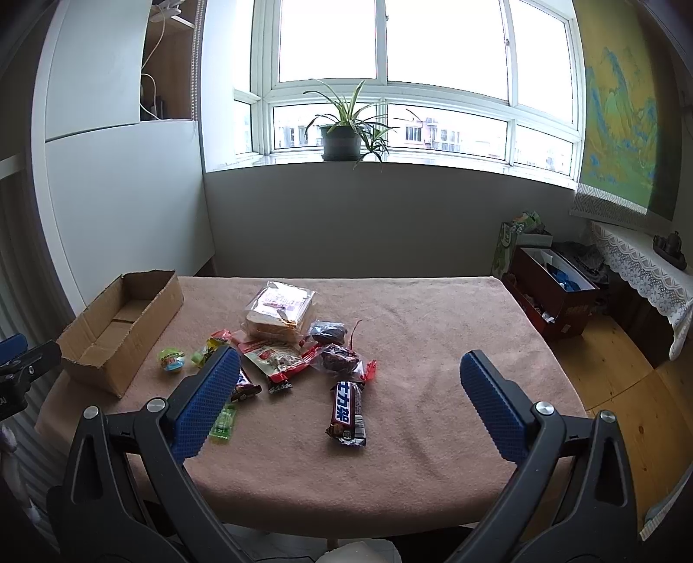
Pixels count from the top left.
Operator: Which has the lower depth value, the spot at (552, 316) or the spot at (322, 232)?
Robot: The spot at (552, 316)
Operator: Find the depth of the spot at (337, 448). Use centimeters. Roughly is fine.
Robot: 22 centimetres
Operator: What's the depth of the spot at (160, 180) in this frame in centimeters? Roughly is fine.
Robot: 58 centimetres
